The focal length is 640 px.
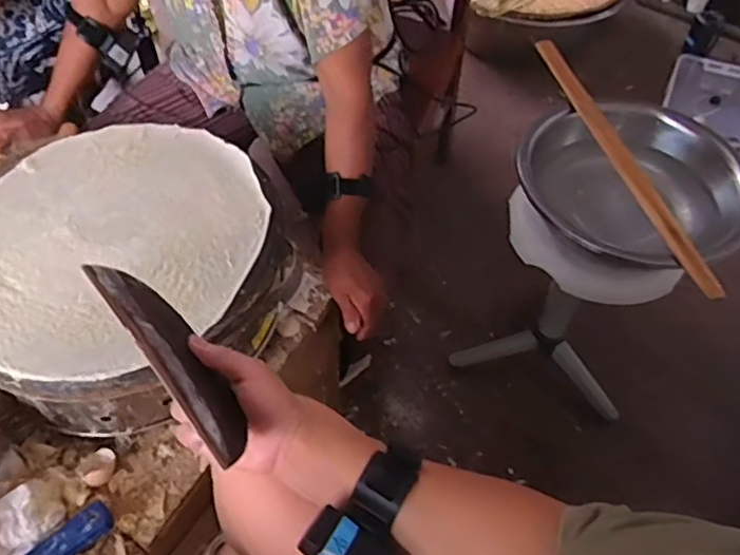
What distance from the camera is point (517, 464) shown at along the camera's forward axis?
1.204m

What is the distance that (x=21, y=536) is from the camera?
611 mm

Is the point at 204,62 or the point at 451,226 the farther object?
the point at 451,226

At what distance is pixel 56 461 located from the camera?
68.5 cm

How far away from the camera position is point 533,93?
1.652 metres

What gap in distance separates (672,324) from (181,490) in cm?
99.4

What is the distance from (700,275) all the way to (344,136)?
0.464 meters

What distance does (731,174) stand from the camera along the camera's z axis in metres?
0.878

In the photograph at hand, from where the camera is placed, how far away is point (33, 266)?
26.12 inches

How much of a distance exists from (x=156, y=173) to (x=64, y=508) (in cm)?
38.2

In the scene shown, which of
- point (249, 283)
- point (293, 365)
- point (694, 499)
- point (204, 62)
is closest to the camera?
point (249, 283)

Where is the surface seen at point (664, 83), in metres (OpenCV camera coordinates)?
(0.735, -0.484, 1.627)

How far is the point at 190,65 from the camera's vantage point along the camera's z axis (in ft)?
3.476

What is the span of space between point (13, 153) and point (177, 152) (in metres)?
0.386

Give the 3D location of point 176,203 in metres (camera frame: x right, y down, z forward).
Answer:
(-0.222, -0.086, 0.722)

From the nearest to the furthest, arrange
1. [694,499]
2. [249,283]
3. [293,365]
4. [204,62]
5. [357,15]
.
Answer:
[249,283] → [357,15] → [293,365] → [204,62] → [694,499]

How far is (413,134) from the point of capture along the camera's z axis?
3.521 ft

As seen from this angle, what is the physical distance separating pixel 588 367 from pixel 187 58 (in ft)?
2.961

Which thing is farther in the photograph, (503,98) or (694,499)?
(503,98)

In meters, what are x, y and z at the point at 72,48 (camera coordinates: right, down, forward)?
(-0.455, -0.351, 0.953)

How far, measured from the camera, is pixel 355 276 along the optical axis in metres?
0.810

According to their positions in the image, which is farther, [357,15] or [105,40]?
[105,40]

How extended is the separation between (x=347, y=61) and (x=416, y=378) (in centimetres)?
69.7
